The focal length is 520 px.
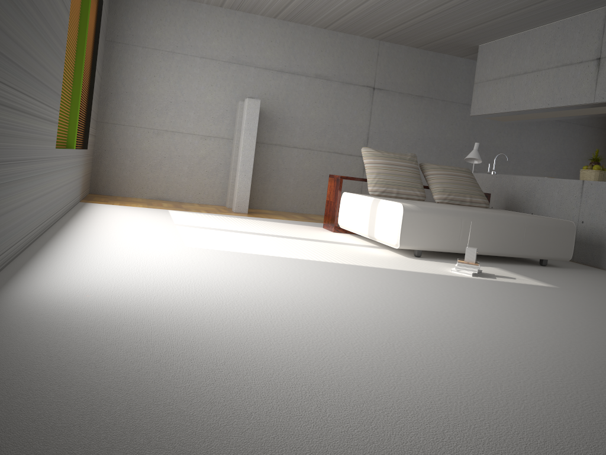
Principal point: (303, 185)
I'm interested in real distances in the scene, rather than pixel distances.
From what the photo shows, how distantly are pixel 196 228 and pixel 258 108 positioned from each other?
2.79m

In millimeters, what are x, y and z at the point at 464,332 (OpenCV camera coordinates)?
(827, 750, 2683)

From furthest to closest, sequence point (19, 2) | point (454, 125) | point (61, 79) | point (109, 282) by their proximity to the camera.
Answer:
point (454, 125) > point (61, 79) > point (109, 282) > point (19, 2)

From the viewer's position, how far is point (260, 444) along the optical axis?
1370mm

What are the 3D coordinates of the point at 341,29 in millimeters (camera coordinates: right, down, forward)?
(651, -2611, 8785)

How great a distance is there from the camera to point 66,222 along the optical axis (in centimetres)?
477

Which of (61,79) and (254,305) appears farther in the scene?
(61,79)

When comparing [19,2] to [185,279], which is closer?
[19,2]

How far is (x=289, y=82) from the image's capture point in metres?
8.73

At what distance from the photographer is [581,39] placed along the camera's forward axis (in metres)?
6.68

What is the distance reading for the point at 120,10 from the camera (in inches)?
310

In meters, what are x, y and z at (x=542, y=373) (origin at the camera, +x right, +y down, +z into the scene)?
(1.00, 0.79, 2.19)

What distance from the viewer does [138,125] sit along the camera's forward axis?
26.4ft

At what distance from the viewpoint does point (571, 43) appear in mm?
6828

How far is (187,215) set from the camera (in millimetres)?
6536

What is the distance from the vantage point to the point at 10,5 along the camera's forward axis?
7.91ft

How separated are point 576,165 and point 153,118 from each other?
8.29 meters

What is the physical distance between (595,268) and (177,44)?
6544 mm

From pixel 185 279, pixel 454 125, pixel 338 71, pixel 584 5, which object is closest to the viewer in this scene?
pixel 185 279

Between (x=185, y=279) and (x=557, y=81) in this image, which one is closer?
(x=185, y=279)

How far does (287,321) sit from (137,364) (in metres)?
0.86

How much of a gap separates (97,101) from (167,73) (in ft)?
3.75

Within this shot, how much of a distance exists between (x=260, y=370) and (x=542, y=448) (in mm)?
923
